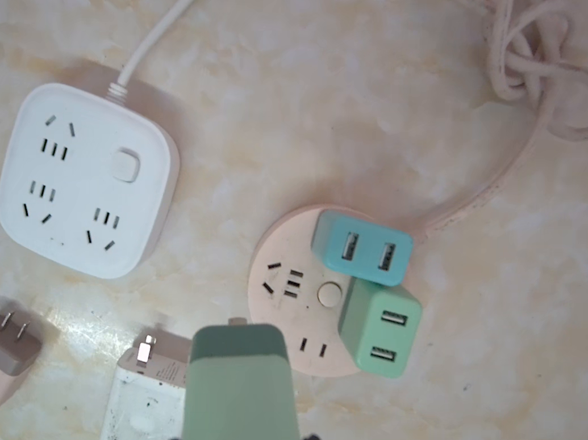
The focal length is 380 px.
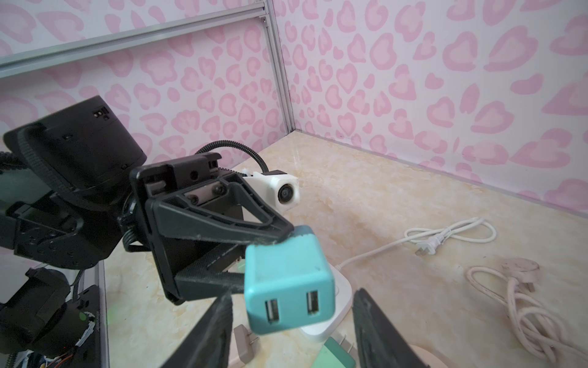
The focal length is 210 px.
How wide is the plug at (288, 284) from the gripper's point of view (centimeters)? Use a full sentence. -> The real width of the plug at (288, 284) is roughly 4.0 cm.
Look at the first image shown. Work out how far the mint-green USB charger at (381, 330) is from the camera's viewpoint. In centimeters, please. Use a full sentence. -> The range from the camera to the mint-green USB charger at (381, 330) is 18.7 cm.
